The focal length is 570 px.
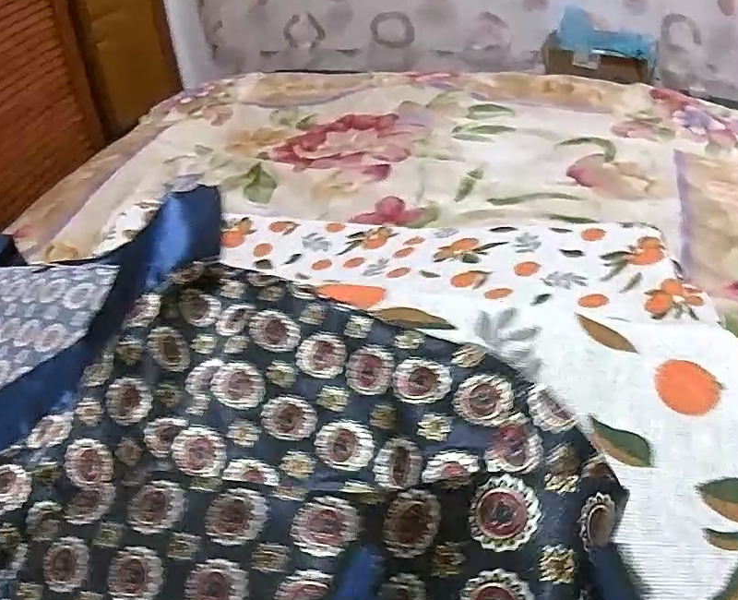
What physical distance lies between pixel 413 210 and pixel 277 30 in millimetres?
1487

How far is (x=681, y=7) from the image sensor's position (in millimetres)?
1398

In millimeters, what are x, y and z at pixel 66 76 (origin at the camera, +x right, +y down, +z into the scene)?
(-669, -513, 1083)

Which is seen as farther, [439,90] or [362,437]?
[439,90]

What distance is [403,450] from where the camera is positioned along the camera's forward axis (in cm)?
18.4

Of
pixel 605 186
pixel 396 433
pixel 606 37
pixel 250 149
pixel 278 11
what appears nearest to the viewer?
pixel 396 433

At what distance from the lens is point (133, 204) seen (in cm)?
91.1

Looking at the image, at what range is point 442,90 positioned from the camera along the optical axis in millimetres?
1104

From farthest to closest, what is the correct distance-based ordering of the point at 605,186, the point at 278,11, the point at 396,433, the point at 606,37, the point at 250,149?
1. the point at 278,11
2. the point at 606,37
3. the point at 250,149
4. the point at 605,186
5. the point at 396,433

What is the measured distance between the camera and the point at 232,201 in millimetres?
857

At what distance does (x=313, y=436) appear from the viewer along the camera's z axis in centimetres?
19.1

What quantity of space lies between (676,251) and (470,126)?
442 millimetres

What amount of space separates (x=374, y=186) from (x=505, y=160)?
0.203 meters

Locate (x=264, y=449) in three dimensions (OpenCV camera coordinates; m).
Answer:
(-0.036, 0.048, 0.190)

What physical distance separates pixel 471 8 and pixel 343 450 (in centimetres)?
178.5

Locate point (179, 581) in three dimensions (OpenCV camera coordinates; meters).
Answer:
(-0.065, 0.086, 0.166)

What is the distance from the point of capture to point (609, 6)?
1495 mm

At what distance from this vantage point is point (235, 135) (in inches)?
41.99

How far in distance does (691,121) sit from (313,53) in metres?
1.372

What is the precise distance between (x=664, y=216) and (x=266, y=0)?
1.678 meters

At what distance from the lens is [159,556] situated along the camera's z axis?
169mm

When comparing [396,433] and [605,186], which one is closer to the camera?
[396,433]

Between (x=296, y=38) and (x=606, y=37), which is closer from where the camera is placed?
(x=606, y=37)
